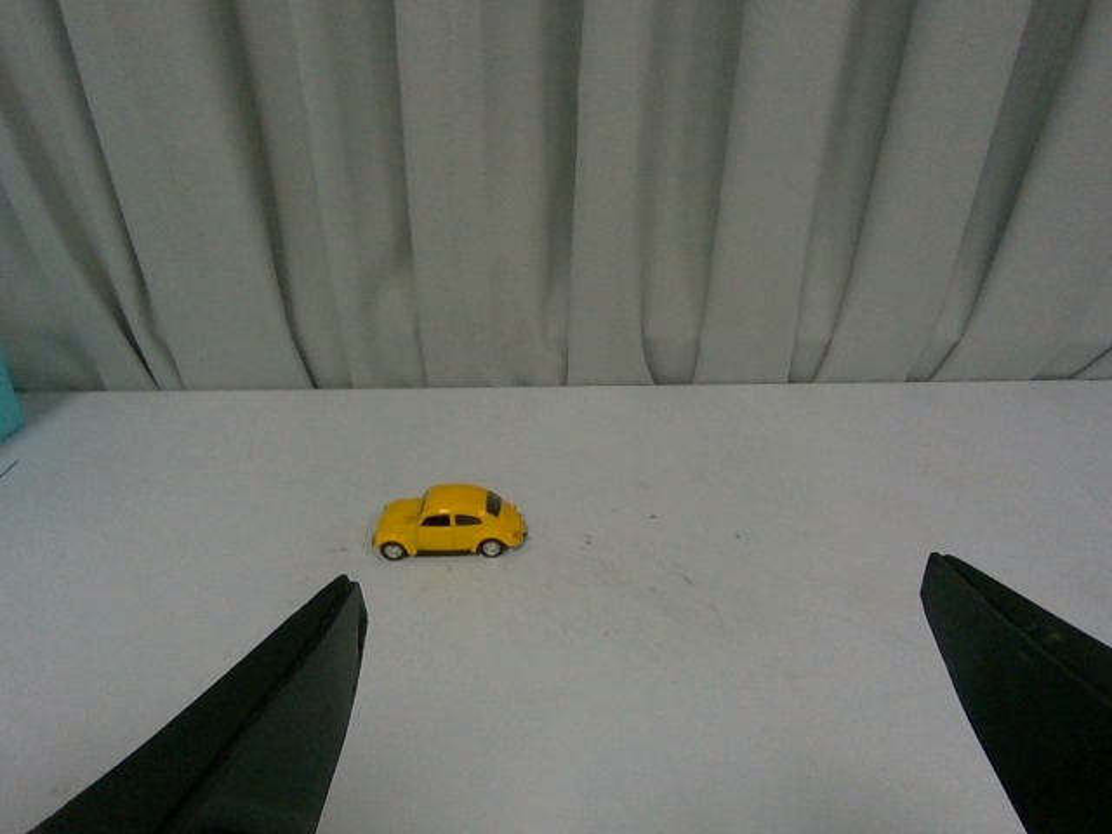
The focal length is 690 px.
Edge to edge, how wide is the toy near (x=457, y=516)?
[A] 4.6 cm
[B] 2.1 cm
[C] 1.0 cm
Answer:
A
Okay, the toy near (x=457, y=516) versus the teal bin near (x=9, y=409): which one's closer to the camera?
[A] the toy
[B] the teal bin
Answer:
A
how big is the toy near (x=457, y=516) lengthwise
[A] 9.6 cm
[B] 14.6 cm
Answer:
A
